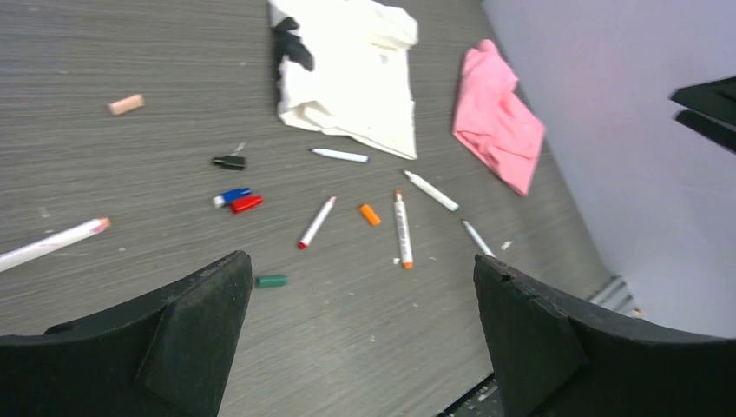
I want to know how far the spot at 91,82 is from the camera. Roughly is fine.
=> approx. 37 centimeters
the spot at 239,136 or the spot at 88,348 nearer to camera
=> the spot at 88,348
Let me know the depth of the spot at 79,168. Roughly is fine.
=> approx. 34 centimeters
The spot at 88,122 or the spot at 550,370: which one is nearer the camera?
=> the spot at 550,370
